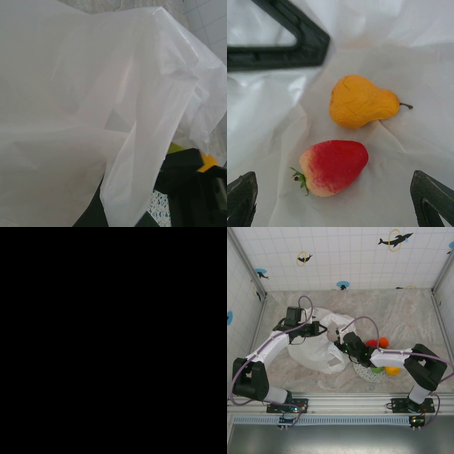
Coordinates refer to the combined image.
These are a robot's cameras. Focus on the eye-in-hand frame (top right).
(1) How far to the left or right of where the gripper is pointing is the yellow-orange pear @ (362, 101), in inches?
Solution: Right by 1.3 inches
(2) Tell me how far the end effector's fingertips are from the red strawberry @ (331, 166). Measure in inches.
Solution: 3.5 inches
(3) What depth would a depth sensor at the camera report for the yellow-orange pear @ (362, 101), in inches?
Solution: 8.4 inches
